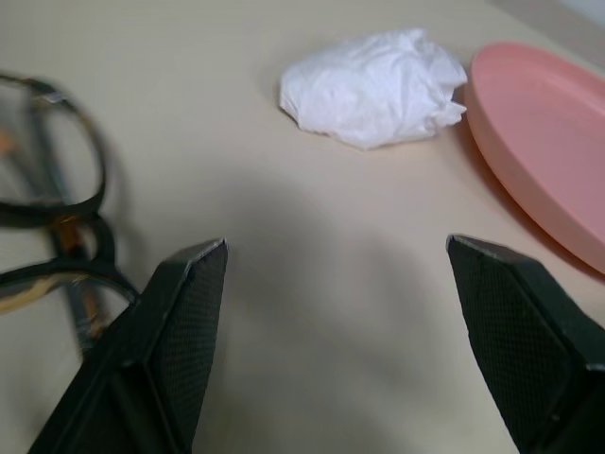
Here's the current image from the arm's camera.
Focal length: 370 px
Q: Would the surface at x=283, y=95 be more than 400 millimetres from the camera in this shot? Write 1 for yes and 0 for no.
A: 0
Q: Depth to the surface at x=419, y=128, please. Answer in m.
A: Somewhere near 0.17 metres.
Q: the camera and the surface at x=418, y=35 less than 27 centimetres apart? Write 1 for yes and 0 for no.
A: 1
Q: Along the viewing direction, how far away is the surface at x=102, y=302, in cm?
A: 9 centimetres.
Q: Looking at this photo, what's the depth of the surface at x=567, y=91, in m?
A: Around 0.28 metres.
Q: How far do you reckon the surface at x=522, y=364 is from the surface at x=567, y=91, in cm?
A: Roughly 29 centimetres.
